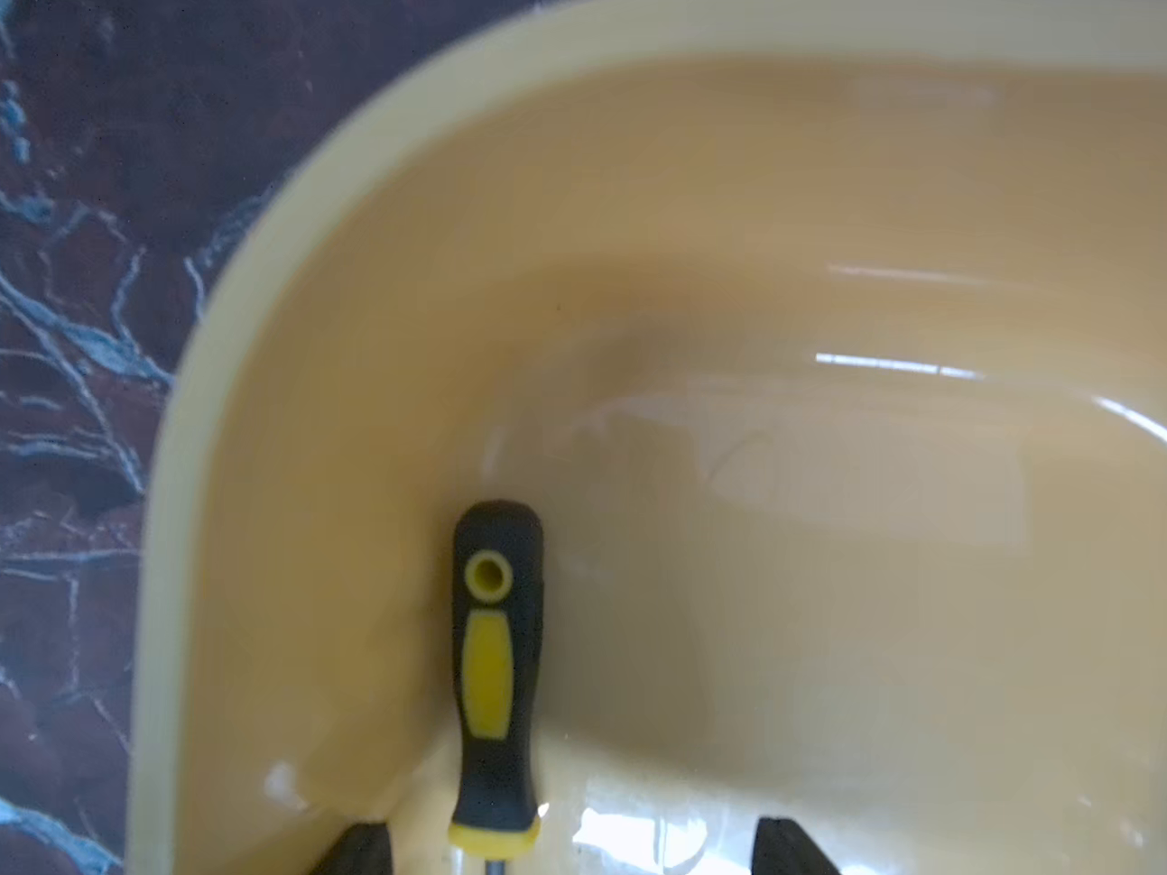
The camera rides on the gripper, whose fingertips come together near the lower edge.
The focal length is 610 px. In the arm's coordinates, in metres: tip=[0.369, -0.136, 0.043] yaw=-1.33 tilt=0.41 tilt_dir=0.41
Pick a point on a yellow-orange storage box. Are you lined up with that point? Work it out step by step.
Yellow-orange storage box: pixel (925, 620)
Spot straight below the gripper: (579, 770)
Offset right in the picture ≈ 0.063 m
Offset up in the picture ≈ 0.030 m
Picture right, in the arm's axes = (cos(yaw), sin(yaw)) = (cos(-1.33), sin(-1.33)) = (0.238, -0.971)
Picture up, in the arm's axes = (-sin(yaw), cos(yaw)) = (0.971, 0.238)
Move = offset right × picture right + offset up × picture up = 0.063 × (0.238, -0.971) + 0.030 × (0.971, 0.238) = (0.044, -0.054) m
New position = tip + move = (0.369, -0.136) + (0.044, -0.054) = (0.413, -0.190) m
Length of the move = √(0.044² + (-0.054)²) = 0.070 m
Lined up (within 0.02 m)? 0.070 ≥ 0.02, so no
